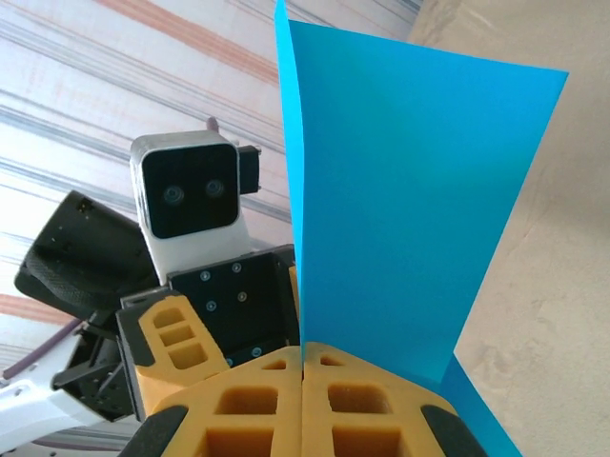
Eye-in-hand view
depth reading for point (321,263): 4.2 in.
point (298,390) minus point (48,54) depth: -18.8 in.
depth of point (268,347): 7.6 in.
